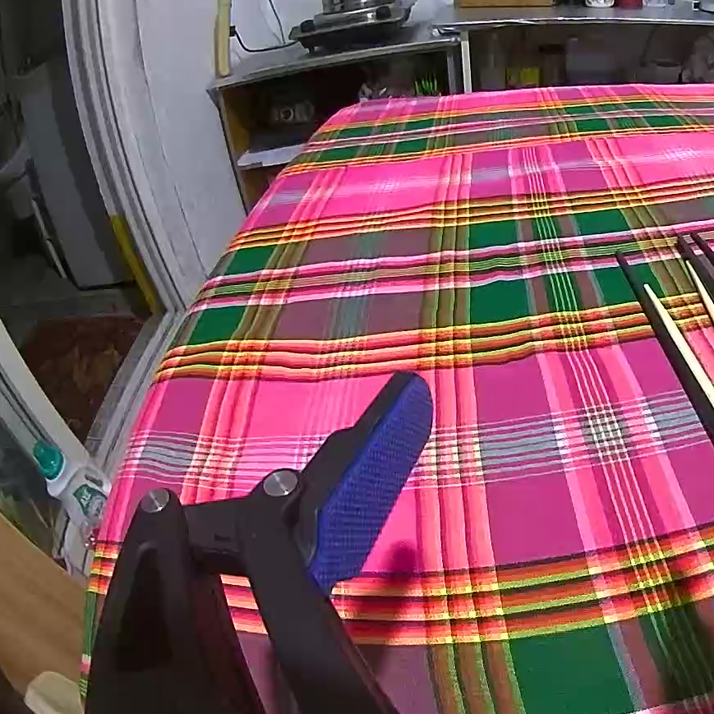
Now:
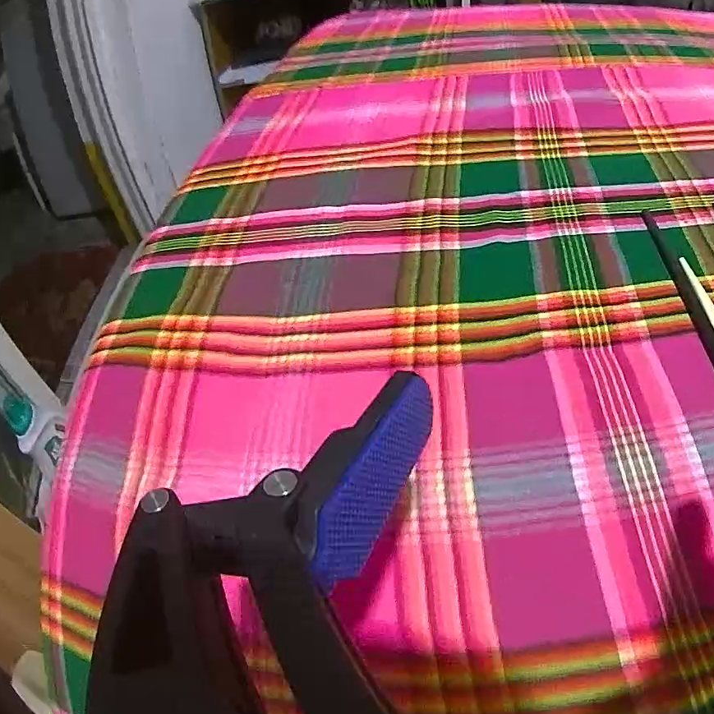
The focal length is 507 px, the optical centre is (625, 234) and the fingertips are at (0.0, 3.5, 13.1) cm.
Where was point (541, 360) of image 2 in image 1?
[534, 361]
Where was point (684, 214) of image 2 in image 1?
[651, 253]
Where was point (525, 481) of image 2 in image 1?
[519, 444]
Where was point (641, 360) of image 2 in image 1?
[611, 358]
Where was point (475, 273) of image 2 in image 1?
[482, 303]
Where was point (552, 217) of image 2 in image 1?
[543, 260]
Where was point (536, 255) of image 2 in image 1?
[529, 288]
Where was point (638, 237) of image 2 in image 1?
[611, 271]
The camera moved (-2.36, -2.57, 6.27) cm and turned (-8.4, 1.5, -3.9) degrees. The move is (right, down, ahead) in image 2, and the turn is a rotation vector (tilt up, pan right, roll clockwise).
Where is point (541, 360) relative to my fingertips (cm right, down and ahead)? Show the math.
Match in image 1: (534, 361)
Lens distortion: small
Without the rotation = (534, 361) rotated by (8.4, -1.5, 3.9) degrees = (517, 278)
Parallax in y = 278 - 360 = -82 px
Pixels from centre = 278 - 234 = 44 px
Depth = (focal length · move down - pixels from centre · move ahead) / parallax = (507 · (-2.57) - 44 · 6.27) / (-82) = (-1302.99 - 275.88) / (-82) = -1578.87 / (-82) = 19.3 cm
Right of the camera = (x - centre x) · depth / focal length = (541 - 625) · 19.3 / 507 = -3.2 cm
Down from the camera = (y - centre y) · depth / focal length = (360 - 234) · 19.3 / 507 = 4.8 cm
From the fingertips = (right, down, depth) - fingertips = (-3.2, 4.8, 19.3) - (0.0, 3.5, 13.1) = (-3.2, 1.3, 6.2) cm
Is that point where the fingertips would close? no
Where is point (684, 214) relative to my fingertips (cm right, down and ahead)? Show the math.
Match in image 1: (651, 253)
Lens distortion: small
Without the rotation = (651, 253) rotated by (8.4, -1.5, 3.9) degrees = (639, 180)
Parallax in x = 639 - 684 = -45 px
Pixels from centre = 639 - 625 = 14 px
Depth = (focal length · move right - pixels from centre · move ahead) / parallax = (507 · (-2.36) - 14 · 6.27) / (-45) = (-1196.52 - 87.78) / (-45) = -1284.3 / (-45) = 28.5 cm
Right of the camera = (x - centre x) · depth / focal length = (684 - 625) · 28.5 / 507 = 3.3 cm
Down from the camera = (y - centre y) · depth / focal length = (214 - 234) · 28.5 / 507 = -1.1 cm
From the fingertips = (right, down, depth) - fingertips = (3.3, -1.1, 28.5) - (0.0, 3.5, 13.1) = (3.3, -4.6, 15.4) cm
Is that point where the fingertips would close? no
